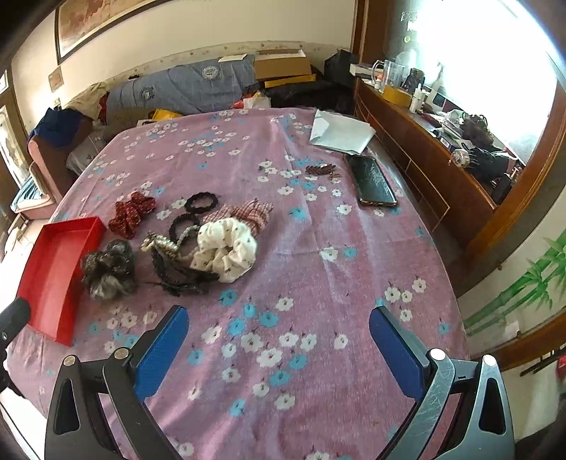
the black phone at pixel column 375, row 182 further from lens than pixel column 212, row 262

Yes.

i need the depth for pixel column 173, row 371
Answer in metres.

0.198 m.

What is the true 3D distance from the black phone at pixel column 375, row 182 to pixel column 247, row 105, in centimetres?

96.8 cm.

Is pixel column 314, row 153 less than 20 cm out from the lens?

No.

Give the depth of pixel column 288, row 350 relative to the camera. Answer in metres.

0.223 m.

